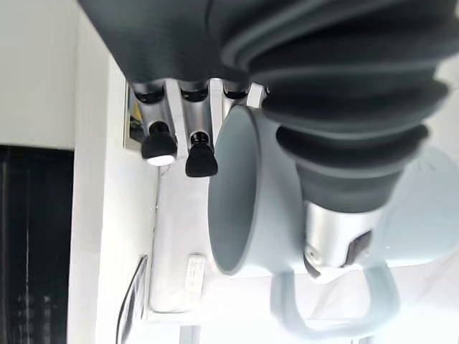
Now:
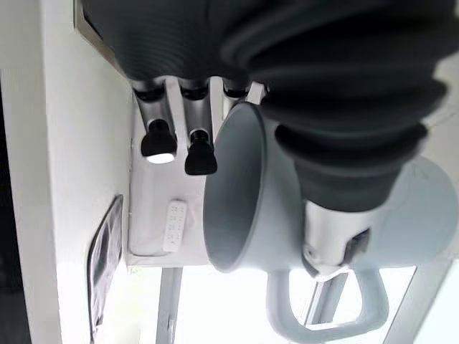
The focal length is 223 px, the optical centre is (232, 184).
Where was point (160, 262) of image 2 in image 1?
[179, 320]
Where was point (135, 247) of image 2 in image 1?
[155, 304]
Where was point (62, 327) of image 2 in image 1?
out of view
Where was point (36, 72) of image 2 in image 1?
[100, 177]
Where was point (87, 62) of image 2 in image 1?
[130, 155]
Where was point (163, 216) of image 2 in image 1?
[183, 271]
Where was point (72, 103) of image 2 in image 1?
[118, 189]
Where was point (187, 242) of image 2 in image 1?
[205, 298]
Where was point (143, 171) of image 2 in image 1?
[166, 229]
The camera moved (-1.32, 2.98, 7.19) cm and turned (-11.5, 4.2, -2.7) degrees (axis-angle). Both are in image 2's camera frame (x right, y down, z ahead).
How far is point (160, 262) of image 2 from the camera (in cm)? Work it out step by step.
Same point in image 1: (179, 320)
Lens distortion: small
With the camera's turn undone = (179, 320) rotated by (11.5, -4.2, 2.7) degrees = (162, 264)
Parallax in x = 162 - 160 = 2 px, too small to triangulate
Depth ≈ 89.8 cm
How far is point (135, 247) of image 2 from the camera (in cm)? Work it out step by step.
Same point in image 1: (155, 304)
Lens distortion: small
With the camera's turn undone = (155, 304) rotated by (11.5, -4.2, 2.7) degrees = (139, 250)
Parallax in x = 139 - 135 = 4 px, too small to triangulate
Depth ≈ 85.8 cm
